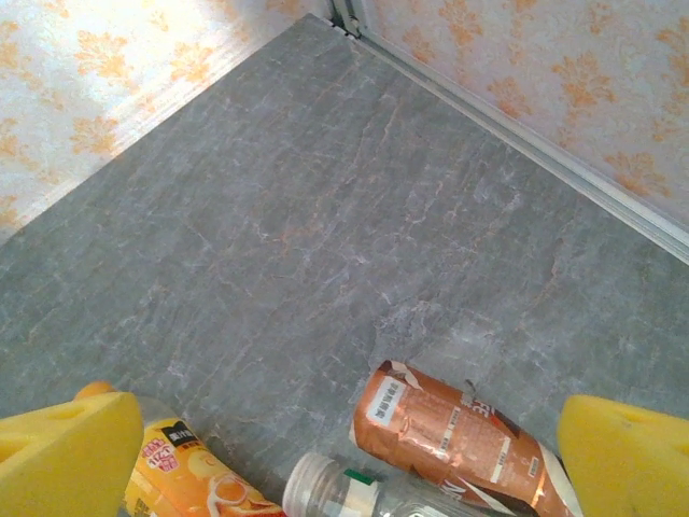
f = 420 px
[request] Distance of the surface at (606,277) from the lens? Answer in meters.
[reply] 0.302 meters
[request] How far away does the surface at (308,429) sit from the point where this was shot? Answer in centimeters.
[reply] 31.2 centimeters
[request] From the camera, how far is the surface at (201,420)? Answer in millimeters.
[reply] 337 millimeters
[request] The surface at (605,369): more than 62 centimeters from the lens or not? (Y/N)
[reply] N
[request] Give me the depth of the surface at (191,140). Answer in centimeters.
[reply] 49.3 centimeters
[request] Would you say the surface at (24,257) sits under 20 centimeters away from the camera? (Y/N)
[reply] N
